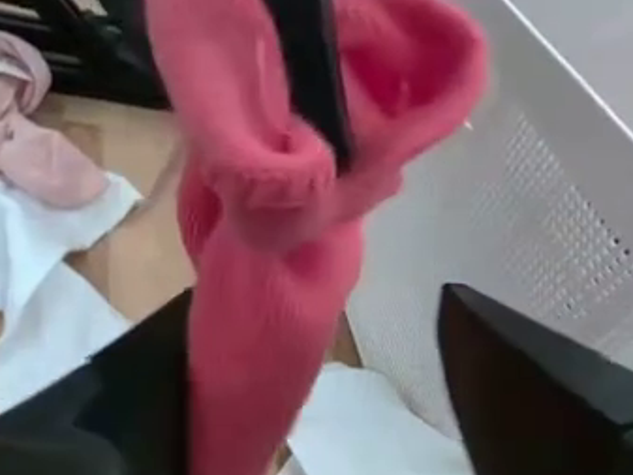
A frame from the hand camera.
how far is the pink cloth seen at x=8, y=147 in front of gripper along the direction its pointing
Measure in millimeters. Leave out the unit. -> 258
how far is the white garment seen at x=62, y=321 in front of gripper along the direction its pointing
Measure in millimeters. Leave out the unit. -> 178
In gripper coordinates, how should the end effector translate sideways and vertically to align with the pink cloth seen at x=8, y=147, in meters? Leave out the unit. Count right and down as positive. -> [-0.165, 0.036]
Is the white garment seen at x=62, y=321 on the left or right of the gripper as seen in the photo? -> left
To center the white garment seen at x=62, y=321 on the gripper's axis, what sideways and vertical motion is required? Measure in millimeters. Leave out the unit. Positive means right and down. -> [-116, 109]
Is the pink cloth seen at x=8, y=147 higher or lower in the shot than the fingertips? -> higher
